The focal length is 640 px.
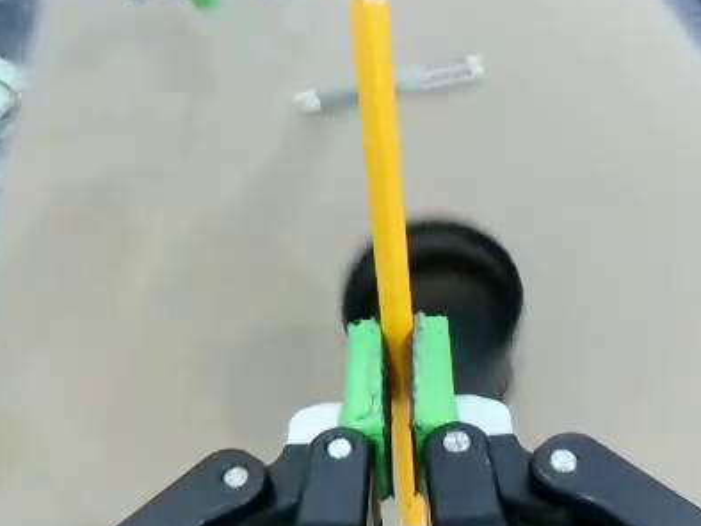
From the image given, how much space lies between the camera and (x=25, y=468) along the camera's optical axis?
378mm

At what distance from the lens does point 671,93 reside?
431 millimetres

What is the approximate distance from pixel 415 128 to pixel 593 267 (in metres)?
0.161

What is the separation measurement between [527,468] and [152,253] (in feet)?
1.253

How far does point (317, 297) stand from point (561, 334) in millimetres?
151

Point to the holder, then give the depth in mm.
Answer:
[436, 295], 330 mm

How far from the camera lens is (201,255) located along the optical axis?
17.02 inches

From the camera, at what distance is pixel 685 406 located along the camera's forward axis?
0.331 m

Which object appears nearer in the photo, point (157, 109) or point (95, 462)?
point (95, 462)

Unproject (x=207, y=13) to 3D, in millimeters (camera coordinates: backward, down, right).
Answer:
(-553, -227, -135)

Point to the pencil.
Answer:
(378, 118)

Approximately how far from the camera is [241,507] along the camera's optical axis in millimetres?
90

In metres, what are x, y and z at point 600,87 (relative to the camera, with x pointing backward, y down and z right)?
(-0.444, -0.130, 0.186)

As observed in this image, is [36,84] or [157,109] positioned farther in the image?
[36,84]

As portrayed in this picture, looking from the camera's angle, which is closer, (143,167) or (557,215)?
(557,215)

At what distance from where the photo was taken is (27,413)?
1.301 feet

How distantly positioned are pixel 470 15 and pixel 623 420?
1.123 feet

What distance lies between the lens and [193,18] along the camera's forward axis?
55.5 cm

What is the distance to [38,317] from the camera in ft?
1.414
